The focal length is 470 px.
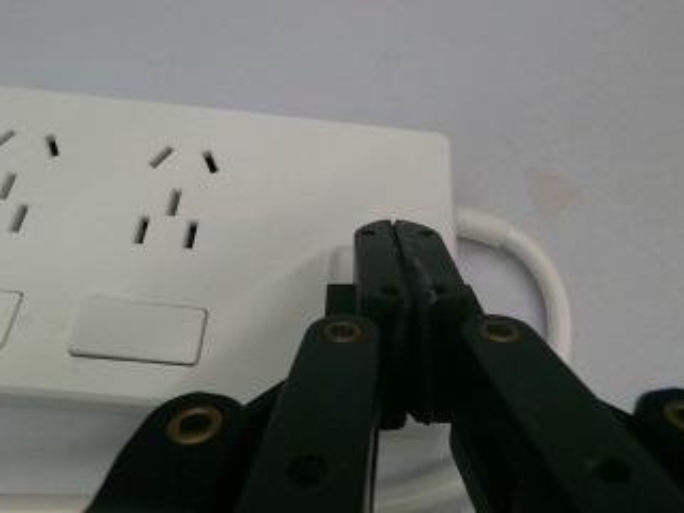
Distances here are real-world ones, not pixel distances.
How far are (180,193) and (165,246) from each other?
0.017m

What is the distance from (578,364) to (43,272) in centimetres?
14.6

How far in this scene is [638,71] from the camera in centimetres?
18.7

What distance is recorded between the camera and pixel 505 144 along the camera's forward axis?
16.6 centimetres

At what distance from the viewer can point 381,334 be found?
80 millimetres

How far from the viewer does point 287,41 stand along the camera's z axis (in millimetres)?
182

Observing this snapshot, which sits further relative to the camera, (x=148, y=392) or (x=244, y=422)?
(x=148, y=392)

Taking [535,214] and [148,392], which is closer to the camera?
[148,392]

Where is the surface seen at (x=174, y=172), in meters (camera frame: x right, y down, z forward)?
(-0.046, -0.023, 0.128)

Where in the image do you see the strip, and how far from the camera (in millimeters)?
(174, 238), 120 millimeters

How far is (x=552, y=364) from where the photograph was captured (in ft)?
0.215

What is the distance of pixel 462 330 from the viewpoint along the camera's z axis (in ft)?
0.241

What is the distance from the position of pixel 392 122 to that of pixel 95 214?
0.100 m

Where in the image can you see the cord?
(543, 281)

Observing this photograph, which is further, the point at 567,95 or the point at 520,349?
the point at 567,95

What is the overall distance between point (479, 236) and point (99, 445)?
0.396 feet

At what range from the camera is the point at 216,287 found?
0.115 m

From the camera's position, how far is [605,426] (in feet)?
0.179

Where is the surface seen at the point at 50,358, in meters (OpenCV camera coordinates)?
(-0.066, 0.023, 0.108)
